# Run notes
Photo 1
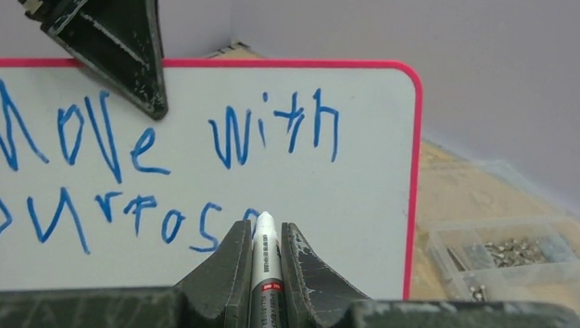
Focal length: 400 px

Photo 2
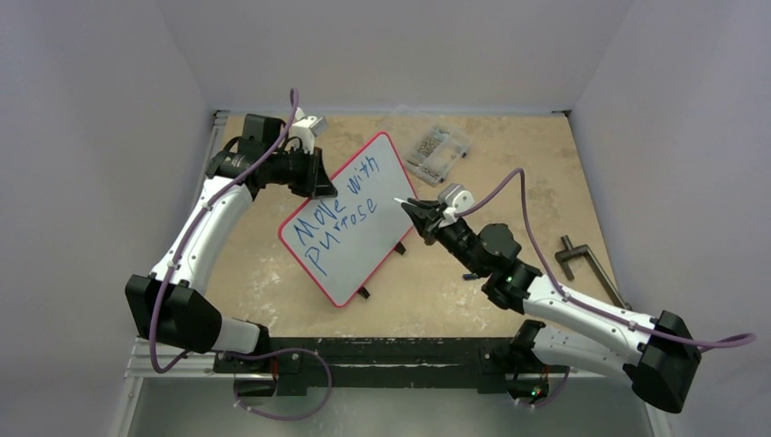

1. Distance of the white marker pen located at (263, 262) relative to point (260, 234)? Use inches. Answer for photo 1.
0.6
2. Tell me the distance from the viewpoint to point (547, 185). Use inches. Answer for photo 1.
23.5
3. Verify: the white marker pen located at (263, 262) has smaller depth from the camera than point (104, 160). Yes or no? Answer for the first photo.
Yes
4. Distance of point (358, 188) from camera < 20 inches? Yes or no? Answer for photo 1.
Yes
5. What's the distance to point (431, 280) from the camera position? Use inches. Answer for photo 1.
18.2
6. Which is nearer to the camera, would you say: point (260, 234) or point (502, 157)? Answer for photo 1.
point (260, 234)
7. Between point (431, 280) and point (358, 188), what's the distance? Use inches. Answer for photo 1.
8.9
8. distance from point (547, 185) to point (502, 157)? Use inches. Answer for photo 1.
2.8
